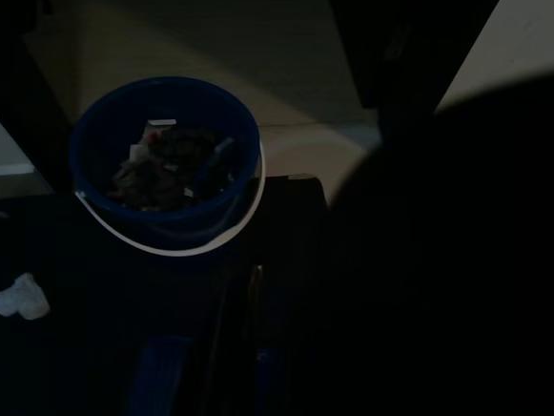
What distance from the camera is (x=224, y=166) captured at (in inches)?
22.89

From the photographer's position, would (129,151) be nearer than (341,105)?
Yes

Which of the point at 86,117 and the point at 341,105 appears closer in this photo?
the point at 86,117

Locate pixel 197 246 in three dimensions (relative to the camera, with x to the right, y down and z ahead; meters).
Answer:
(-0.111, 0.054, 0.547)

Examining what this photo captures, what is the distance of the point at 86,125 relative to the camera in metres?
0.513

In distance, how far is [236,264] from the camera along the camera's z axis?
624mm

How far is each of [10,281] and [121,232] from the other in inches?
9.46

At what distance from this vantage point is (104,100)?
534mm

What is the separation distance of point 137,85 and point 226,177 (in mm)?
182

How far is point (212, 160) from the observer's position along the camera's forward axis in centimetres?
58.2

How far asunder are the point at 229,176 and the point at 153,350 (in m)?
0.273

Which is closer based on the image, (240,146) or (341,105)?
(240,146)

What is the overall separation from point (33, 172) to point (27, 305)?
21.7cm

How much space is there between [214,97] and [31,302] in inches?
15.84

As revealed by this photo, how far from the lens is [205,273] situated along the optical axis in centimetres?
61.7

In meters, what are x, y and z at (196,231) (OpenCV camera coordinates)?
(-0.110, 0.032, 0.535)

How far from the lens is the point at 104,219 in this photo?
492 mm

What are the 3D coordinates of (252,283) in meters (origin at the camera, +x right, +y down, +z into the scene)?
(-0.005, 0.016, 0.084)

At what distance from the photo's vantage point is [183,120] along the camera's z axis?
1.971ft

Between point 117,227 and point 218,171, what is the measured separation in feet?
0.544

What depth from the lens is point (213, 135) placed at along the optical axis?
1.915 feet
